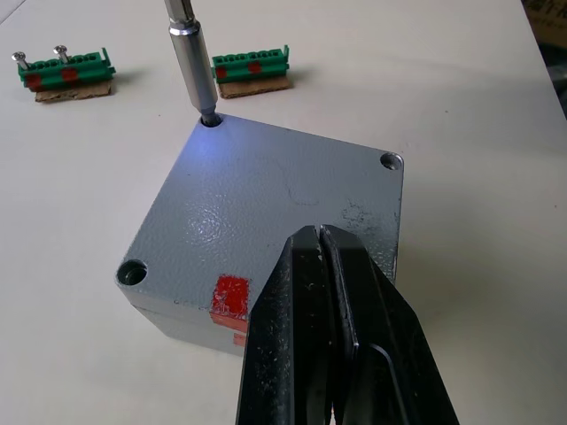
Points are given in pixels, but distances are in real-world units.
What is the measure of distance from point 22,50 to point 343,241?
0.258m

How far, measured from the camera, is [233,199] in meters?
0.114

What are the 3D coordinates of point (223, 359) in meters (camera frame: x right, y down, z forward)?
(-0.024, 0.059, 0.139)

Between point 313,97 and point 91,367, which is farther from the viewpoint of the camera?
point 313,97

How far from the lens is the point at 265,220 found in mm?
111

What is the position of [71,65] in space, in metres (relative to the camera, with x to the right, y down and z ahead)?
(-0.124, -0.086, 0.200)

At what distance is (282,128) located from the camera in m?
0.131

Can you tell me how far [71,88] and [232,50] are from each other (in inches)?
4.15

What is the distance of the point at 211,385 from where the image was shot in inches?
5.27

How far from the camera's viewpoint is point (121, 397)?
0.130 meters

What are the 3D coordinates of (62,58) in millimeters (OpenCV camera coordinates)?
(-128, -89, 198)

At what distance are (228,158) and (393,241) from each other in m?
0.062

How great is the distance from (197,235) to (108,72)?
6.36 inches

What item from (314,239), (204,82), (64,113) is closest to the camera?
(314,239)

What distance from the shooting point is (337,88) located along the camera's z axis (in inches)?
9.05

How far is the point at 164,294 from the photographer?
0.096 metres

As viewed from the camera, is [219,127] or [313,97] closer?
[219,127]

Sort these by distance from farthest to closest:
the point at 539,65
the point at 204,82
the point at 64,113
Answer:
the point at 539,65, the point at 64,113, the point at 204,82

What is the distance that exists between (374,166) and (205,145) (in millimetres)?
61

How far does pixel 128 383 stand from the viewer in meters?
0.132

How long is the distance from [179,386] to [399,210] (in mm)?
105

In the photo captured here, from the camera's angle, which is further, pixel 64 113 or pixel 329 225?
pixel 64 113

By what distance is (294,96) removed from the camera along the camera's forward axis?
0.223 metres
